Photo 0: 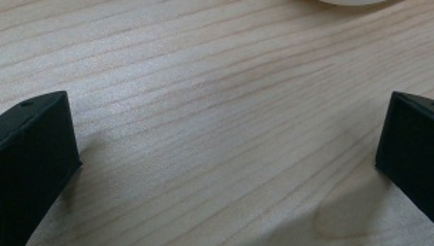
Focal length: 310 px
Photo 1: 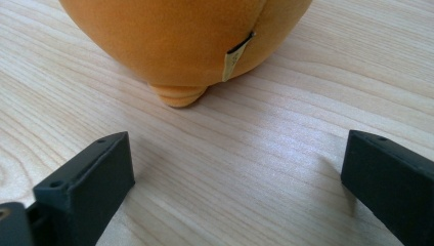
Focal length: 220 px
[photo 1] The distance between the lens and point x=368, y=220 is nine centimetres.
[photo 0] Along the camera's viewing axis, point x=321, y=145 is ten centimetres out.
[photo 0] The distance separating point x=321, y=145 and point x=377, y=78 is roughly three centimetres.
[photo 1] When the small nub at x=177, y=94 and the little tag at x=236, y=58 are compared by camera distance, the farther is the small nub.
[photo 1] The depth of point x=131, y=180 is ten centimetres.
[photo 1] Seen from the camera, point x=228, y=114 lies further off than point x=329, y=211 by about two centimetres.
